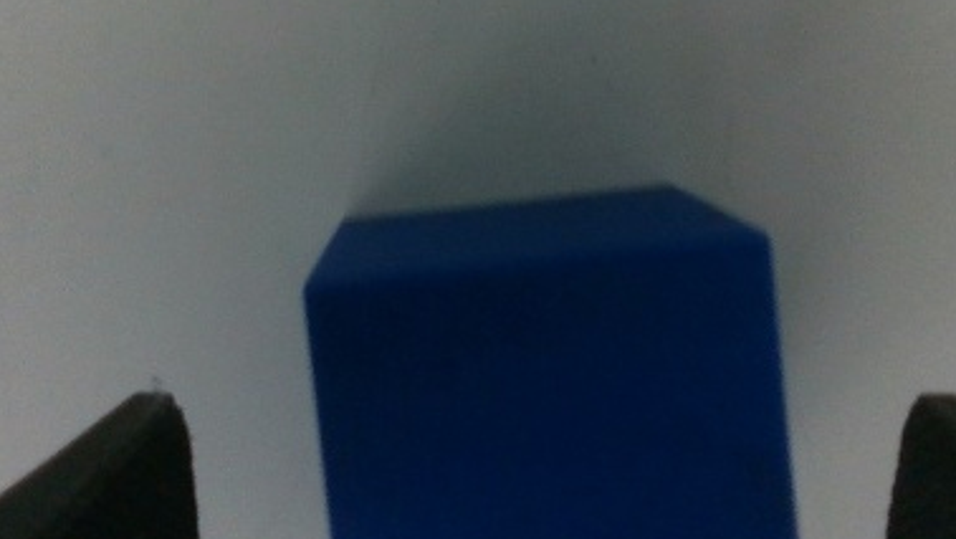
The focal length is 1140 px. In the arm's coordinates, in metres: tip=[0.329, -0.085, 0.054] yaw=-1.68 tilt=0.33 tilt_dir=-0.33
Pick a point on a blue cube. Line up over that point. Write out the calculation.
Blue cube: at (545, 408)
Going straight down, the gripper lands at: (534, 496)
Gap right in the picture ≈ 0.001 m
Gap up in the picture ≈ 0.010 m
Picture right, in the arm's axes = (cos(yaw), sin(yaw)) = (cos(-1.68), sin(-1.68)) = (-0.109, -0.994)
Picture up, in the arm's axes = (-sin(yaw), cos(yaw)) = (0.994, -0.109)
Move = gap right · picture right + gap up · picture up = 0.001 · (-0.109, -0.994) + 0.010 · (0.994, -0.109) = (0.010, -0.002) m
Target = tip + move = (0.329, -0.085) + (0.010, -0.002) = (0.339, -0.087) m
Length of the move = √(0.010² + (-0.002)²) = 0.010 m
Lined up before the move (within 0.02 m)? 0.010 < 0.02, so yes
